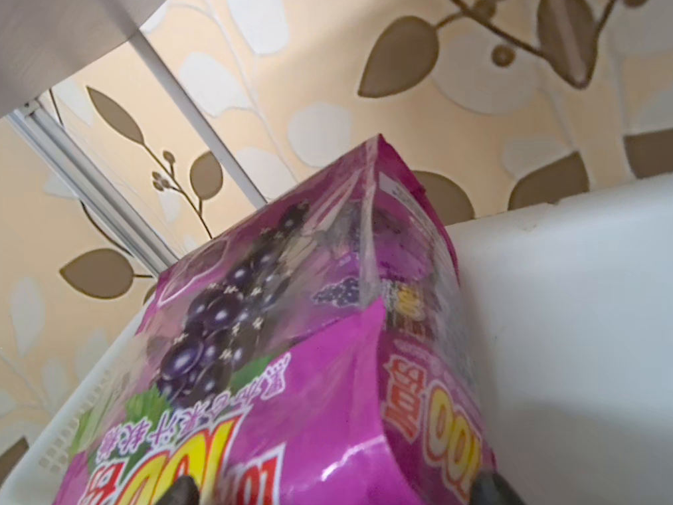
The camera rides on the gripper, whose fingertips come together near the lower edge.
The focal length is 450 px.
1. I need to point straight at the purple snack packet near (271, 374). How much left/right, how much up/down?
1.5 centimeters left, then 1.1 centimeters up
2. Robot self-check: advance 5 centimeters in gripper direction; still short of the purple snack packet near (271, 374)?
(A) No
(B) Yes
A
